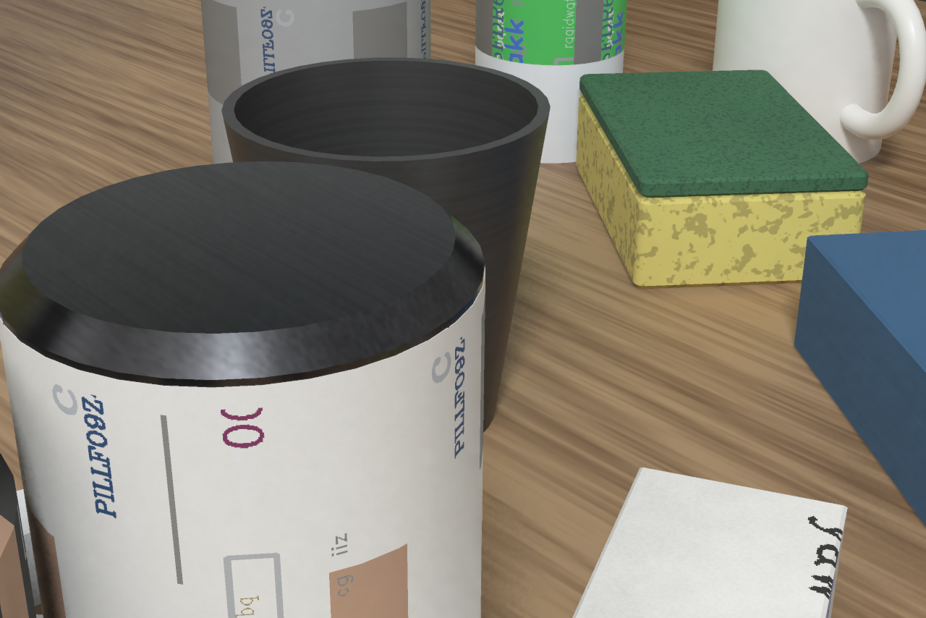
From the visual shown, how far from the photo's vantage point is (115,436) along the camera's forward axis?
173 mm

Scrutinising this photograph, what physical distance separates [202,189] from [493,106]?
0.182 m

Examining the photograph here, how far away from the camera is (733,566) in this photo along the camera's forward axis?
268 millimetres

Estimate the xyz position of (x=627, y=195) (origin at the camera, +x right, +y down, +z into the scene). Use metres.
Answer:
(0.054, -0.037, 0.467)

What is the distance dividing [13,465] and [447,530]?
8.13 inches

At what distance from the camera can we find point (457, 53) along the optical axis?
2.311ft

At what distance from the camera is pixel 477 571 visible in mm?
212

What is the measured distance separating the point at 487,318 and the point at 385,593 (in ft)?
0.571

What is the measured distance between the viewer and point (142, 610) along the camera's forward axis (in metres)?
0.184

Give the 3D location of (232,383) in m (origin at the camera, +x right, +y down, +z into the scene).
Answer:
(-0.027, 0.009, 0.167)

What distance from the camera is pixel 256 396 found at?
0.552 feet

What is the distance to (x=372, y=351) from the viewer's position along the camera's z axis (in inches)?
6.80

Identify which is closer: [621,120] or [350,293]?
[350,293]

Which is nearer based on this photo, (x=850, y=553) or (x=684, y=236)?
(x=850, y=553)

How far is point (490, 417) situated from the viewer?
384 millimetres

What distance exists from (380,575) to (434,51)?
547 millimetres

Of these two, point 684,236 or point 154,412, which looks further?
point 684,236
